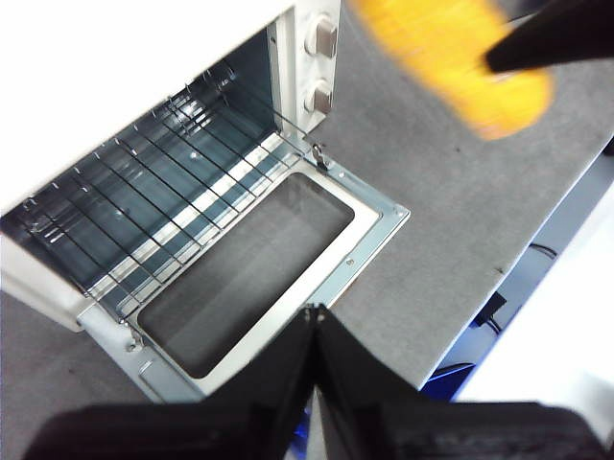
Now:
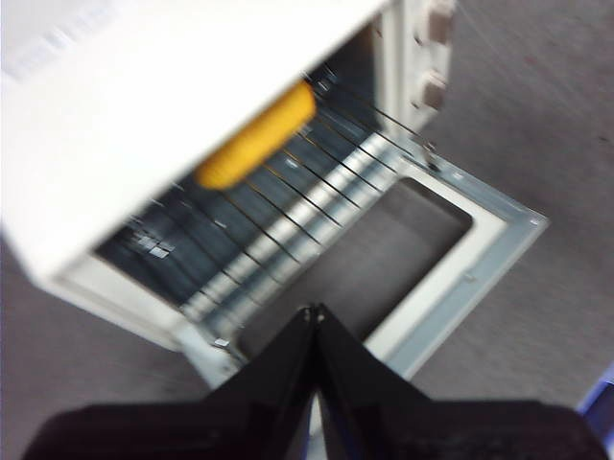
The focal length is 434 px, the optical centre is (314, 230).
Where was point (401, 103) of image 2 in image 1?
[294, 105]
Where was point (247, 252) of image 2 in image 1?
[148, 237]
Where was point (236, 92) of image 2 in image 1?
[144, 85]
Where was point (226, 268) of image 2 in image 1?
[127, 253]
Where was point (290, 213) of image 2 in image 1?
[191, 202]
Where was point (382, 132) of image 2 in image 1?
[277, 131]
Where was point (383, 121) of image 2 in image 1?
[278, 120]
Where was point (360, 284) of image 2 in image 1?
[257, 268]
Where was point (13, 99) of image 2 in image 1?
out of view
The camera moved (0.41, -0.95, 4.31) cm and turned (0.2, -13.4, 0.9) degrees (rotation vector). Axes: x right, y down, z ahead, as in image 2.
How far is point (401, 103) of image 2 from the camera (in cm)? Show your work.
Match in image 1: (294, 105)
Lens distortion: small
Without the rotation = (294, 105) rotated by (-0.2, 13.4, -0.9) degrees = (394, 104)
Disparity in x = 394 - 401 = -7 px, too small to triangulate
Estimated depth ≈ 40.8 cm
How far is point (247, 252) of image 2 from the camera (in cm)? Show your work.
Match in image 1: (148, 237)
Lens distortion: small
Without the rotation = (148, 237) rotated by (-0.2, 13.4, -0.9) degrees = (257, 240)
Disparity in y = 240 - 252 = -12 px
Pixels from centre = 240 - 230 = 10 px
Depth = (focal length * move down - pixels from centre * move ahead) / disparity = (434 * (-0.95) - 10 * 4.31) / (-12) = (-412.3 - 43.1) / (-12) = -455.4 / (-12) = 37.9 cm
